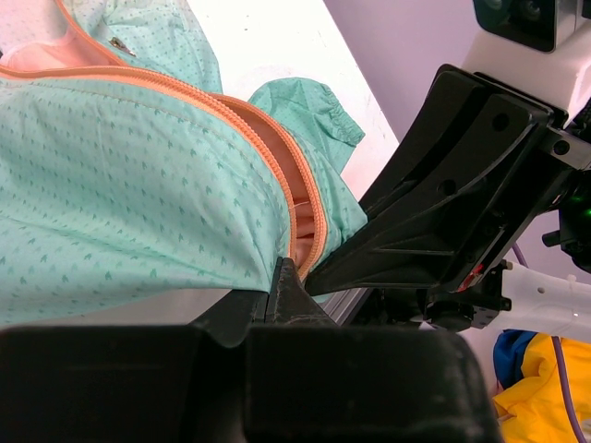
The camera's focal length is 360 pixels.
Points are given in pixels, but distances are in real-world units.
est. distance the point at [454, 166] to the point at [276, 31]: 39.2 cm.
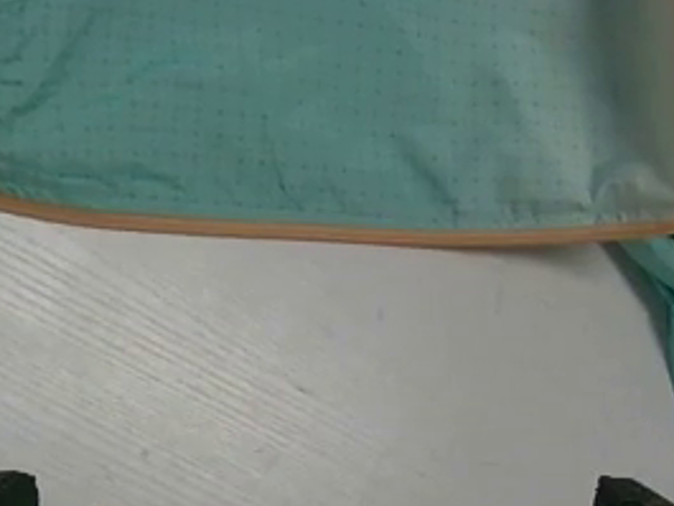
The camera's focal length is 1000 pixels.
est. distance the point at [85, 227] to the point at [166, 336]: 5.5 cm.
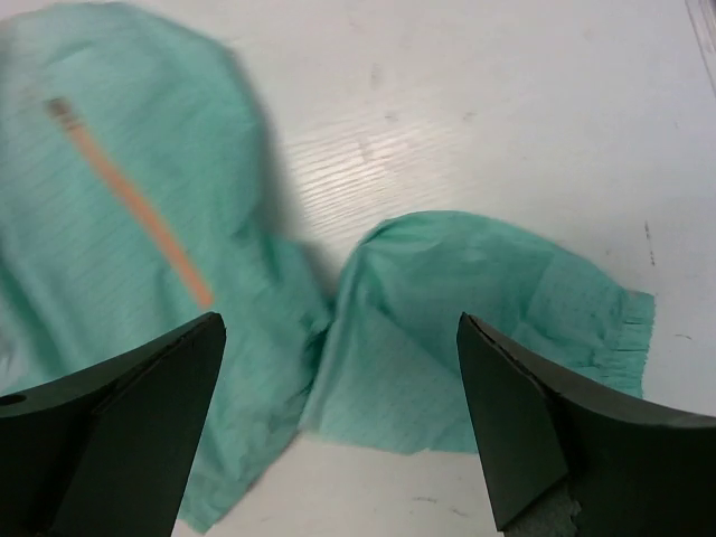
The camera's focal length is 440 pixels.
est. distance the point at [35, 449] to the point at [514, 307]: 24.3 cm.
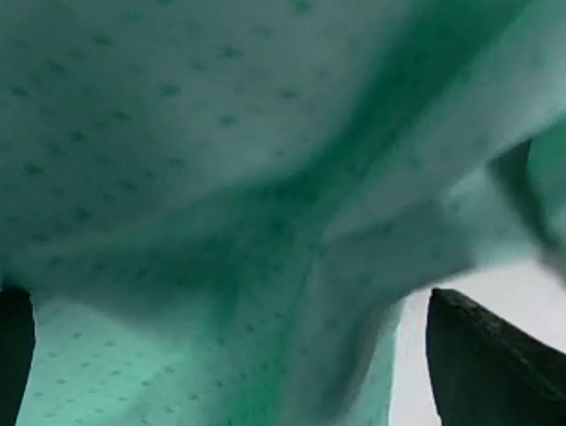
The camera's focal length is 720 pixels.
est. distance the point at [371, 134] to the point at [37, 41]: 5.2 cm.
